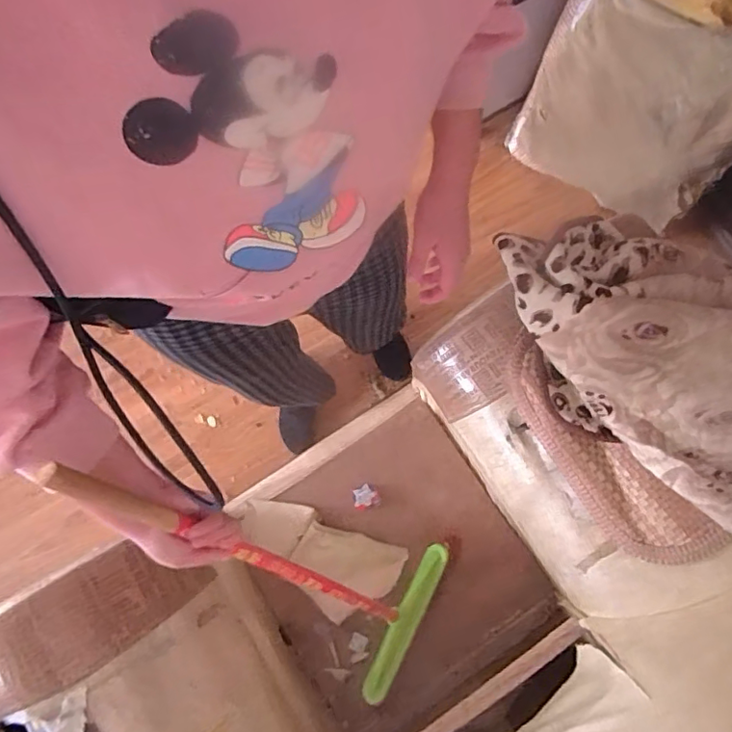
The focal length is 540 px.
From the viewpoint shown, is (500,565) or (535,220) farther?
(535,220)

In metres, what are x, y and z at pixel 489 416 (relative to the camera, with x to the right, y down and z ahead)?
(0.236, 0.092, 1.000)

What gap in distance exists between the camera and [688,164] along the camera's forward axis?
1347 mm

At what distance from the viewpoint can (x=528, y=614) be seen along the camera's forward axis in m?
1.141

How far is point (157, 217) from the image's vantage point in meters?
0.334

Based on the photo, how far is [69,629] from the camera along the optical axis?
0.919 metres

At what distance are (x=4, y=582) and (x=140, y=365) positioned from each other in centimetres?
58.7

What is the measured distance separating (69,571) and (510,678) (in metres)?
0.774

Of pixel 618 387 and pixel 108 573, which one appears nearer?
pixel 618 387

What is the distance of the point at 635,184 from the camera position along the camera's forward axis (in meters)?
1.427

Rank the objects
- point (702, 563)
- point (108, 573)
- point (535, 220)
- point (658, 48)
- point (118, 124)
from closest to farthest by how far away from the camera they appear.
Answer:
point (118, 124), point (702, 563), point (108, 573), point (658, 48), point (535, 220)

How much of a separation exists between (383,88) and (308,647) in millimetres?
1182

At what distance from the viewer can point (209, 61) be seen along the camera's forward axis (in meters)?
0.261

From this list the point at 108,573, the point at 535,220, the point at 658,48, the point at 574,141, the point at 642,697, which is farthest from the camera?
the point at 535,220

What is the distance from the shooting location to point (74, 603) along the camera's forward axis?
930 millimetres

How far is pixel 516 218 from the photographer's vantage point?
5.288 ft

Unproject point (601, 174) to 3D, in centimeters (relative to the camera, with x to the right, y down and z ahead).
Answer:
(67.0, -54.3, 145.1)

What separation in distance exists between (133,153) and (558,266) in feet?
2.105

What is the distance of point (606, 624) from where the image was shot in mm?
904

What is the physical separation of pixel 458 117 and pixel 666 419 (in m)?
0.576

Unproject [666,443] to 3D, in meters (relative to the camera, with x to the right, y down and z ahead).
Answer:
(0.465, 0.117, 0.798)

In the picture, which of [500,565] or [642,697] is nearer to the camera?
[642,697]

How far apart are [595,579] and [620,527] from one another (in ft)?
0.378
